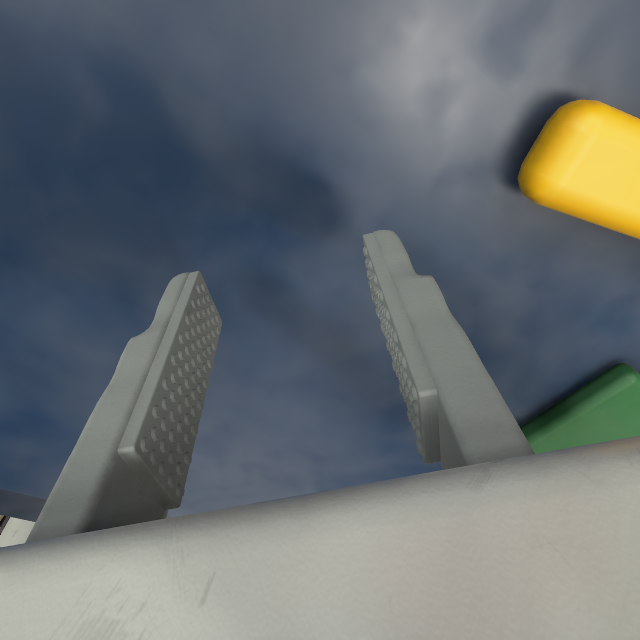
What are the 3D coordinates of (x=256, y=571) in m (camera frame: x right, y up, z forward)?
(-0.007, -0.026, 0.042)

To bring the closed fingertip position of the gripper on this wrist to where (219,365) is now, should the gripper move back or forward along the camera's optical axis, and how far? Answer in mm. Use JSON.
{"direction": "forward", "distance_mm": 58}

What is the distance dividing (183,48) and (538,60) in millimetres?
114

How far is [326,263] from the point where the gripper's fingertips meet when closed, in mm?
32

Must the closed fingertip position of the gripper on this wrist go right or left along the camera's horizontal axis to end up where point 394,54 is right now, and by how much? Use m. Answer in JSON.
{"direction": "right", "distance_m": 0.035}

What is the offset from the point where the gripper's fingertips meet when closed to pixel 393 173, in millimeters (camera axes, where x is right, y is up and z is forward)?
(39, 36, 8)

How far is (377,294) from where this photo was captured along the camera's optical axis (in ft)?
0.355

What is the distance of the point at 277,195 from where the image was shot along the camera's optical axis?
0.154 m

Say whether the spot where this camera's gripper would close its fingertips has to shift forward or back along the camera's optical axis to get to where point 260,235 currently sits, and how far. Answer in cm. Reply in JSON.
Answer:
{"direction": "forward", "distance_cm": 1.9}

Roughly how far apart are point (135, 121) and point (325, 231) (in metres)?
0.076

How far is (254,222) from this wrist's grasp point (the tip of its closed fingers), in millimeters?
29

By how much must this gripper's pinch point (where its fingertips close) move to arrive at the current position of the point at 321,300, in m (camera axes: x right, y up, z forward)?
(0.012, -0.010, 0.039)

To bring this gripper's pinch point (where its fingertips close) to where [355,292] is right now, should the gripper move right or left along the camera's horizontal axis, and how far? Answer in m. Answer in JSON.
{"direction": "right", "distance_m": 0.027}

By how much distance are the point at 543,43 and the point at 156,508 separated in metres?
0.173

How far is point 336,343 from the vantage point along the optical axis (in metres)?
0.199

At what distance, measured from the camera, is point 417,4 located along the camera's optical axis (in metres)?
0.123

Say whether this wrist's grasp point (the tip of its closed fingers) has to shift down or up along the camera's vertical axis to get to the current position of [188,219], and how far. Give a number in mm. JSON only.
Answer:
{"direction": "up", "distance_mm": 20}

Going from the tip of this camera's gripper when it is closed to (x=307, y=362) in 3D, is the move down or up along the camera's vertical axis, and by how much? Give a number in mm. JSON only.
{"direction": "down", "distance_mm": 40}

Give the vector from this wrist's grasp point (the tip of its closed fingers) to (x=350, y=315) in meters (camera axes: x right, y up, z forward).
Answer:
(0.026, -0.016, 0.045)

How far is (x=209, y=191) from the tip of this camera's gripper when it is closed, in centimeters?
4.3
